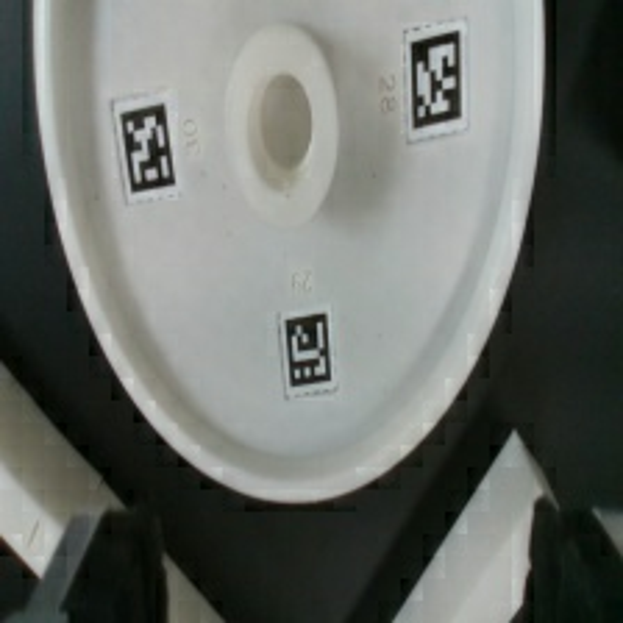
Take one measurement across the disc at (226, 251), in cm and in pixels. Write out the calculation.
Physical span: about 19.5 cm
Edge pixels: (68, 251), (515, 251)
Apparent span = 515 - 68 = 447 px
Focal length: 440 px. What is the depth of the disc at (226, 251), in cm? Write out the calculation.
Distance = focal length * physical span / apparent span = 440 * 19.5 / 447 = 19.2 cm
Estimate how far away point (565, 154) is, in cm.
19.4
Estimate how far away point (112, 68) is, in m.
0.19
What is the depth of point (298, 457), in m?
0.22
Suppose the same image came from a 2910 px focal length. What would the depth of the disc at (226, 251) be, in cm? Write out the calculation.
Distance = focal length * physical span / apparent span = 2910 * 19.5 / 447 = 126.9 cm
